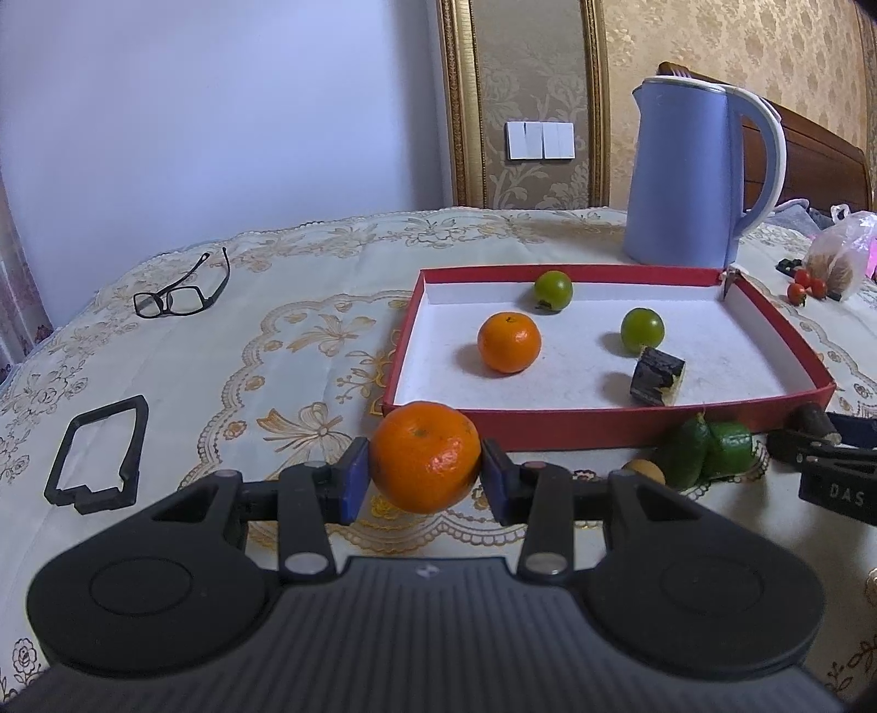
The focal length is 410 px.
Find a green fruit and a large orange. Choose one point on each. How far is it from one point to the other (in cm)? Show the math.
Green fruit: pixel (552, 290), depth ~ 33.0 cm
Large orange: pixel (425, 451), depth ~ 12.5 cm
Difference in the image plane ~ 13.3 cm
Depth difference = 33.0 - 12.5 = 20.5 cm
Total distance = sqrt(difference in the image plane**2 + depth difference**2) = sqrt(13.3**2 + 20.5**2) = 24.4 cm
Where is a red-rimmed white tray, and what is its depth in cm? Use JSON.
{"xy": [750, 369], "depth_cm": 25.1}
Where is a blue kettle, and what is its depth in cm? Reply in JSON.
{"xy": [686, 216], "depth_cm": 36.7}
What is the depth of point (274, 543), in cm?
17.5
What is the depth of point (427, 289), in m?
0.370
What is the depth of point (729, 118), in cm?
29.9
